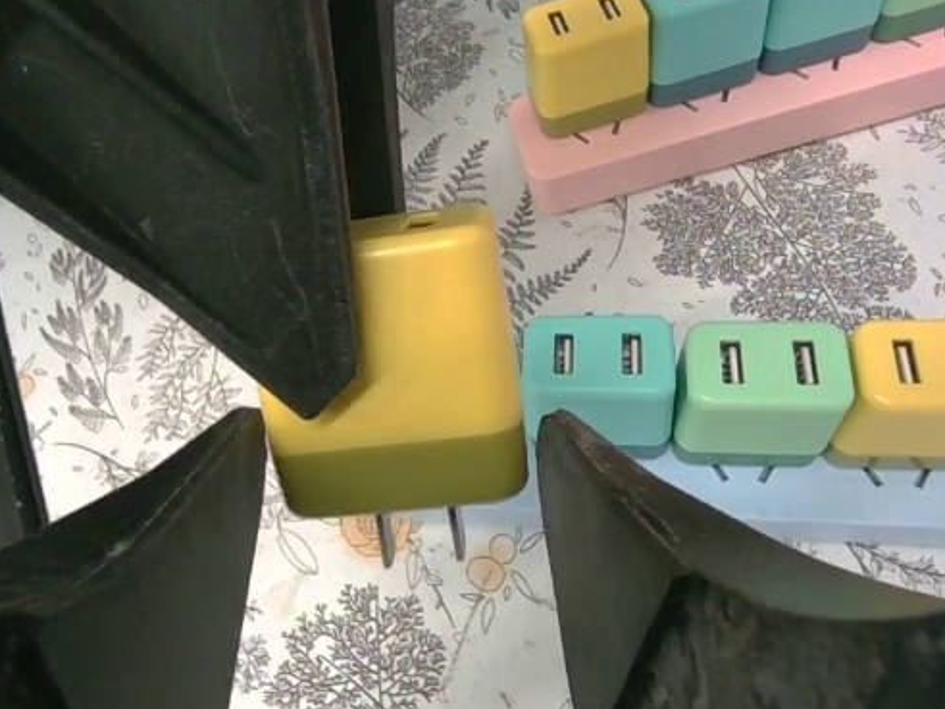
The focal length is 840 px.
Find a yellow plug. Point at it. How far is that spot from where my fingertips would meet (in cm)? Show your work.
Where the fingertips would meet: pixel (400, 430), depth ~ 14.9 cm
Yellow plug: pixel (416, 442), depth ~ 13.1 cm
Forward = object depth - fingertip depth = 13.1 - 14.9 = -1.8 cm
Right of the fingertips ~ 0.3 cm
Down from the fingertips ~ 0.0 cm
Total distance = sqrt(forward**2 + right**2 + down**2) = sqrt((-1.8)**2 + 0.3**2 + 0.0**2) = 1.8 cm
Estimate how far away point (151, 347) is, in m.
0.346
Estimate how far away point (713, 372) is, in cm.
21.4
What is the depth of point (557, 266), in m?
0.324
